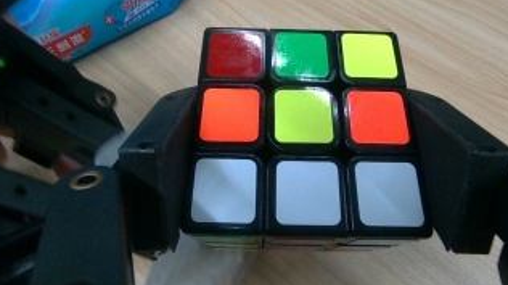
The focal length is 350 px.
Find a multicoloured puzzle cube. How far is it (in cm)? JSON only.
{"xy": [306, 139], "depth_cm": 7.7}
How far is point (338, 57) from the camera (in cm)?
8.8
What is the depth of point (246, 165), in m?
0.074
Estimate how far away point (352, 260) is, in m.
0.175
